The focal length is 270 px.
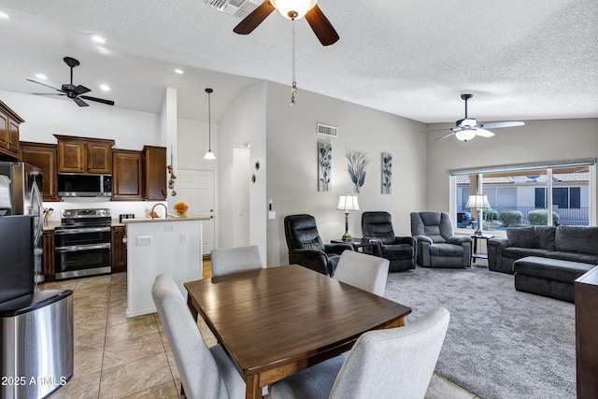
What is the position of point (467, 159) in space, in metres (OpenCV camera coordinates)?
(3.66, -0.87, 5.89)

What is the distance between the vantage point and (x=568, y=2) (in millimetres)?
2096

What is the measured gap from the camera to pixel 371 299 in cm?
152

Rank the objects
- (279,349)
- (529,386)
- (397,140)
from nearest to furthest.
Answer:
(279,349) < (529,386) < (397,140)

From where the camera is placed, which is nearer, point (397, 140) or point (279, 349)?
point (279, 349)

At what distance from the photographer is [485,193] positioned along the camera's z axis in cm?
592

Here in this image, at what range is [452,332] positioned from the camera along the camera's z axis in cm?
262

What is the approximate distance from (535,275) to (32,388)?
520 cm

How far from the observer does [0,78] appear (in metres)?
4.13

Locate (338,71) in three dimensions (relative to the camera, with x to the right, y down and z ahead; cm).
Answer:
(53, -172, 365)

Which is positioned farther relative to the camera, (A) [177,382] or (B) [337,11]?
(B) [337,11]

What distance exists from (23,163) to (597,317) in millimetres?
5455

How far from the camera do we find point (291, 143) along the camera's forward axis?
14.2ft

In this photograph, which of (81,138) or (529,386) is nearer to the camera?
(529,386)

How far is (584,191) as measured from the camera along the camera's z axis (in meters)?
4.79

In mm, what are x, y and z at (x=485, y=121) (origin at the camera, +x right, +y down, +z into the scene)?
(3741, -1575, 5453)

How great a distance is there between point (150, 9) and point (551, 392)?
4282mm

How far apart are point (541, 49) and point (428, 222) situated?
3590 millimetres

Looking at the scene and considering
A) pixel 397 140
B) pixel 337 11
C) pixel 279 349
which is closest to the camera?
pixel 279 349

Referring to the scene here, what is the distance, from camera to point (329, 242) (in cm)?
475

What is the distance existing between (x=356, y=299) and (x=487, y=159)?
18.4 feet

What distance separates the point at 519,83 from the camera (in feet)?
11.6

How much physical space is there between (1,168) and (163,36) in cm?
236
